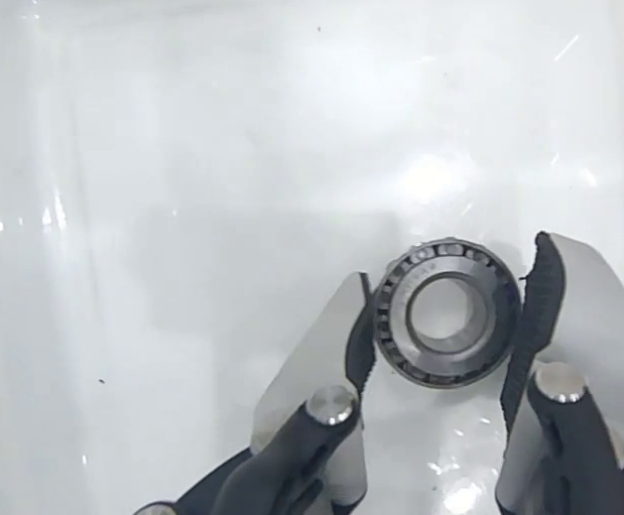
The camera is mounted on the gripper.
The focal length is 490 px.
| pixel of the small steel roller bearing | (x=448, y=315) |
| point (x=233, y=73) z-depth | 5.3 in |
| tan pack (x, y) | No tan pack visible |
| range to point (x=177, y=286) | 5.5 in |
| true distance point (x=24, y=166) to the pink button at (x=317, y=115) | Not visible |
